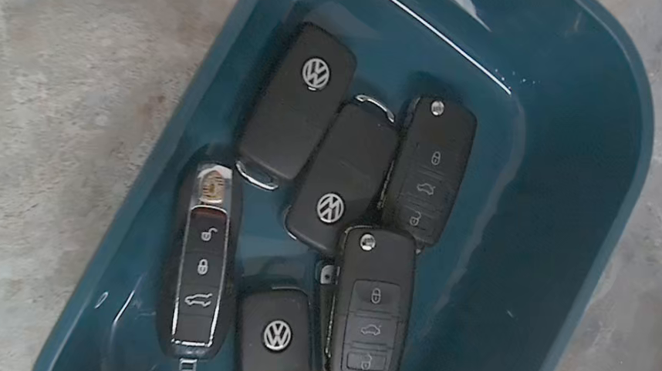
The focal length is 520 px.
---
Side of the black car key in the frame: right.
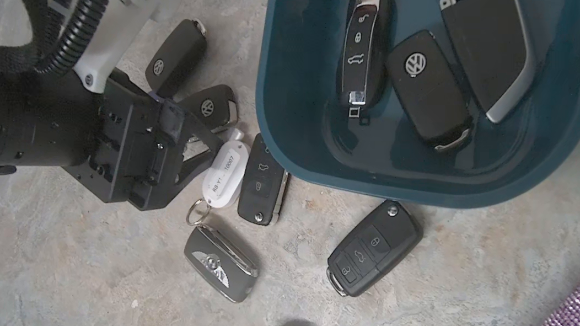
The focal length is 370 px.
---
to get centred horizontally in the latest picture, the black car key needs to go left.
